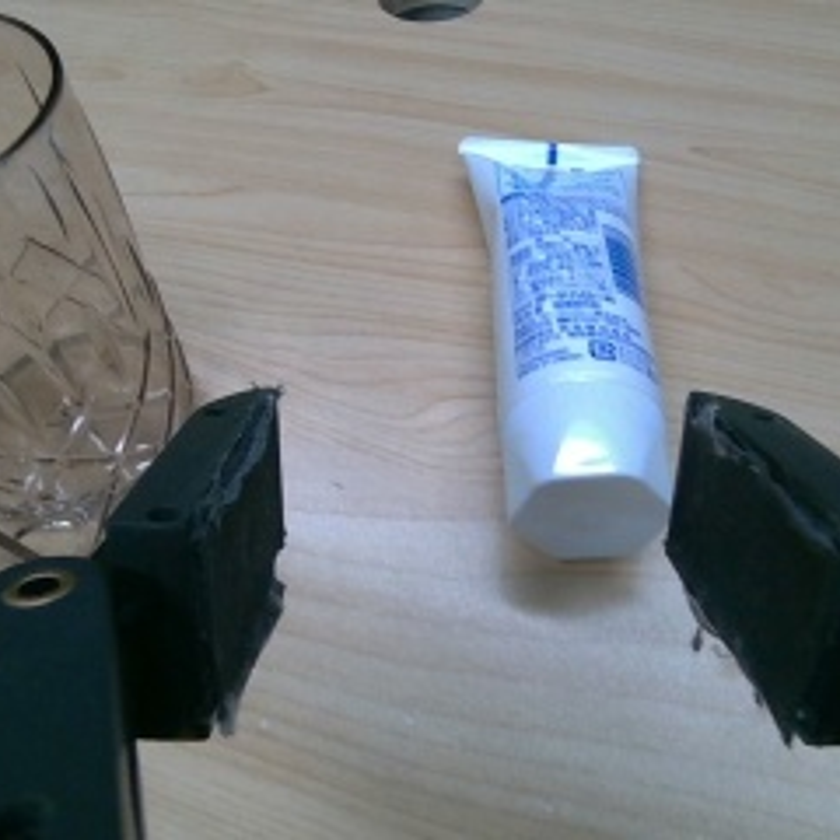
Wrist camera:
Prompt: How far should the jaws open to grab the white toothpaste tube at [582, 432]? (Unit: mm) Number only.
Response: 36

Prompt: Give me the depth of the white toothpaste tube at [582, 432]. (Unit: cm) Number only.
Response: 16.2

